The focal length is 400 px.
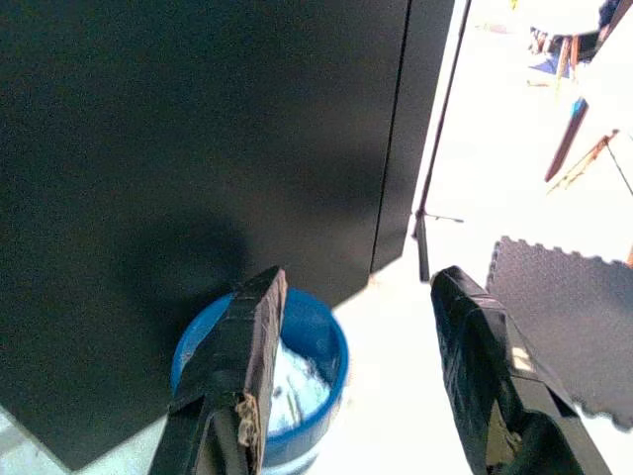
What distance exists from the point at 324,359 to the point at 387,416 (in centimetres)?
21.0

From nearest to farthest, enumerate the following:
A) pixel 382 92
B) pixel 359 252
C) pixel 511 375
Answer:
pixel 511 375
pixel 382 92
pixel 359 252

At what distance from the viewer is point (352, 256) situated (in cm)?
98.1

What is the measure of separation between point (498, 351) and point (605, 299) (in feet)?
4.049

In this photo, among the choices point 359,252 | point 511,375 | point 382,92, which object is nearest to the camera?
point 511,375

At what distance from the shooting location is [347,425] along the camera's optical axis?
0.827 metres

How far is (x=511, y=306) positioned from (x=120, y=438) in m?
0.941

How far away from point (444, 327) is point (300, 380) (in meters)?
0.704

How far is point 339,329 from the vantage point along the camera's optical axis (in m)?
0.696

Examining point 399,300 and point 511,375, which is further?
point 399,300

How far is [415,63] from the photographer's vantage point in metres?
0.777

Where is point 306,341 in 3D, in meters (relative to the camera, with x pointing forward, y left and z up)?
(0.791, 0.024, -0.215)

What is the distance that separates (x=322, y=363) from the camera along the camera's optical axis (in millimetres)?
770

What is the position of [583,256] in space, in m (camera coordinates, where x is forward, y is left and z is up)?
(1.183, -0.778, -0.073)

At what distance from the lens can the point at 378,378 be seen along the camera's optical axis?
2.964 feet

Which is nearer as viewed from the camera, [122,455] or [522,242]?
[122,455]

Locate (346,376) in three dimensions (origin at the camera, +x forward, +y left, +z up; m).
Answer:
(0.617, -0.043, -0.221)

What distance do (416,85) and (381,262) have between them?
0.487 meters

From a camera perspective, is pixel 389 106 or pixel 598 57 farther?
pixel 598 57

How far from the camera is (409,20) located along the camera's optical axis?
70.1 centimetres

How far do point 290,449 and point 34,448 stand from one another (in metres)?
0.559

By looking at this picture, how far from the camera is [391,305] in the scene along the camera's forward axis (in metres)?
1.057

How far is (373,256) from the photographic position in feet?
3.511
